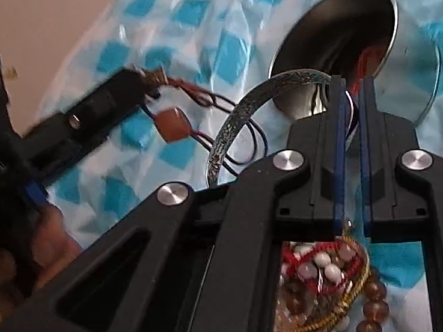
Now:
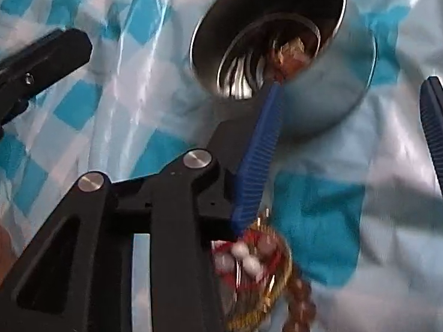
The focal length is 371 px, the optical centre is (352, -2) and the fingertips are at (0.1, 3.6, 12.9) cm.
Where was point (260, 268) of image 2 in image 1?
[340, 274]
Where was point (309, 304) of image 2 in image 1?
[383, 305]
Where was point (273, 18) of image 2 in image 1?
[343, 43]
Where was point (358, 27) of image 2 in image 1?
[417, 39]
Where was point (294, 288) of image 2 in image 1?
[369, 291]
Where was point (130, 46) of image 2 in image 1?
[220, 86]
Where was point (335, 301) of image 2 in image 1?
[405, 301]
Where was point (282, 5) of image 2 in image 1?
[349, 29]
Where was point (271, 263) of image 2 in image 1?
[351, 268]
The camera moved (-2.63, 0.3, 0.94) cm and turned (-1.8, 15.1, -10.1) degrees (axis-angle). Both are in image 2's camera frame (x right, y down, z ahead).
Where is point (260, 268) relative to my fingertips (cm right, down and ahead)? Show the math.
Same point in image 1: (340, 274)
Lens distortion: too large to triangulate
Estimated depth: about 13.3 cm
Right of the camera: about -4.2 cm
Down from the camera: about 12.4 cm
From the fingertips = (right, down, depth) - fingertips = (-4.2, 12.4, 13.3) - (0.1, 3.6, 12.9) = (-4.3, 8.8, 0.4) cm
Between the fingers? no
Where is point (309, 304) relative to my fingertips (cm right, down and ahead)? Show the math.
Same point in image 1: (383, 305)
Lens distortion: too large to triangulate
Estimated depth: about 11.9 cm
Right of the camera: about -1.9 cm
Down from the camera: about 13.2 cm
From the fingertips = (right, down, depth) - fingertips = (-1.9, 13.2, 11.9) - (0.1, 3.6, 12.9) = (-2.0, 9.6, -1.0) cm
Between the fingers? no
